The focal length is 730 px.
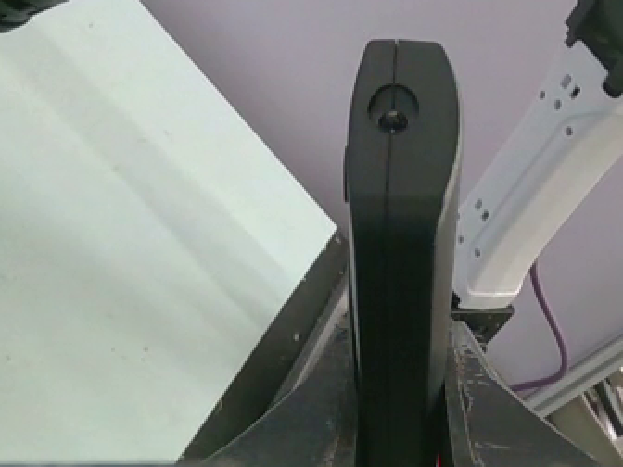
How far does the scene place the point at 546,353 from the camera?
0.87m

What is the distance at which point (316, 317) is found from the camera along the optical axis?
670 mm

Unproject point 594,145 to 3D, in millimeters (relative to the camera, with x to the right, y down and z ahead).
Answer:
(168, -52, 412)

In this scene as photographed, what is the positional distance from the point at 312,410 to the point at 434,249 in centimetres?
2.9

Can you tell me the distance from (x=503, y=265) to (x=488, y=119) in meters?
0.36

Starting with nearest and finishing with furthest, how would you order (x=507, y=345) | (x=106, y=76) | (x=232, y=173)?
(x=106, y=76), (x=232, y=173), (x=507, y=345)

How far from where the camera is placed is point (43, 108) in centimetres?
53.3

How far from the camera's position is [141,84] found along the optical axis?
0.67 meters

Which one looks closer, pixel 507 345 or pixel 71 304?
pixel 71 304

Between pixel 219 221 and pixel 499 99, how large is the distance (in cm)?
36.2

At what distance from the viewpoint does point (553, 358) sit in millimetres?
869

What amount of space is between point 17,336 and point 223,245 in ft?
0.77

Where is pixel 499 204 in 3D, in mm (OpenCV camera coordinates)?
(123, -19, 461)

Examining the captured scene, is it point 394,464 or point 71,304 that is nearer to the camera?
point 394,464

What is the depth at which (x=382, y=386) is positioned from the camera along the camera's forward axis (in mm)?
99

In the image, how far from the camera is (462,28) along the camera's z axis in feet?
2.56

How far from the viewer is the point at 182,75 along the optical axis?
2.479 ft

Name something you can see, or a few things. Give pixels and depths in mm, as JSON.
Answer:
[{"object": "remote control", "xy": [401, 243], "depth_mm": 86}]
